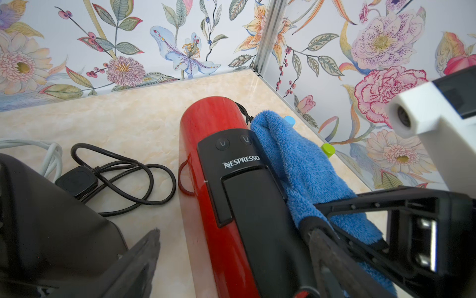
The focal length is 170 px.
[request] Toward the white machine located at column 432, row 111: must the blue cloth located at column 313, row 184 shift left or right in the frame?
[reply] Right.
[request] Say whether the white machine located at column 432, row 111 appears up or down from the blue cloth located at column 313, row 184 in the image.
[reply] Up.
